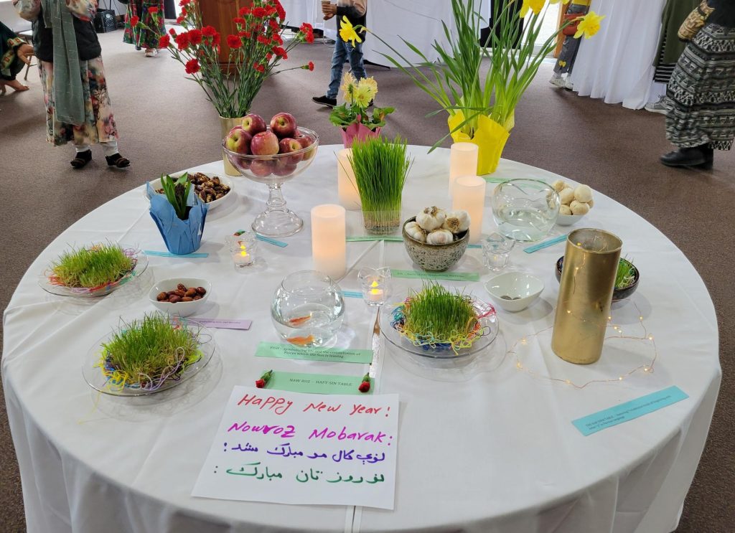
Query: I want to know how far the green label card located at (312, 352) is from the ceramic bowl located at (209, 204).
1. 2.1 feet 2. 12.0 feet 3. 3.7 feet 4. 6.7 feet
Result: 1
Query: What distance is the green label card located at (312, 352) from the camera at?
1. 4.9 feet 2. 19.1 feet 3. 37.6 feet 4. 9.7 feet
Result: 1
Query: Distance from camera to the ceramic bowl located at (209, 204) minus distance to the gold cylindrical vase located at (585, 294): what is it?
1. 1.9 feet 2. 4.1 feet
Result: 1
Query: Based on this photo, what's the distance between the gold cylindrical vase located at (585, 294) and the black bowl located at (615, 291)?
1. 1.2 feet 2. 0.4 feet 3. 0.2 feet 4. 0.7 feet
Result: 4
Query: What's the z-distance of the black bowl located at (615, 291) from the camera?
1. 3.1 feet 2. 8.7 feet 3. 5.2 feet 4. 1.9 feet
Result: 3
